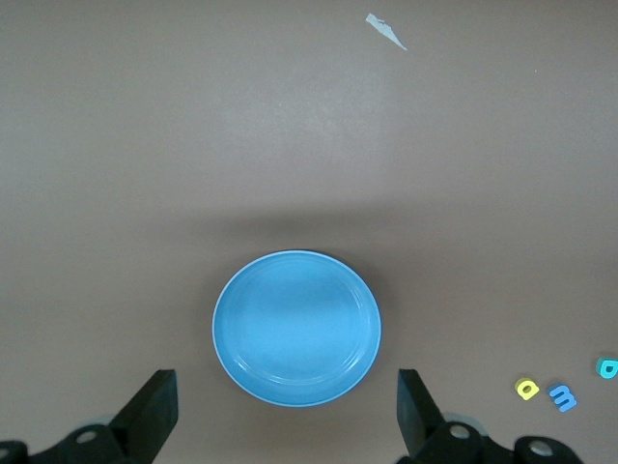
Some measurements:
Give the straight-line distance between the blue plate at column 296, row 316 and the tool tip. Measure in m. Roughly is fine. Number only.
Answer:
0.29
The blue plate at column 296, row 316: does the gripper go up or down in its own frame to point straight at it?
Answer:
down
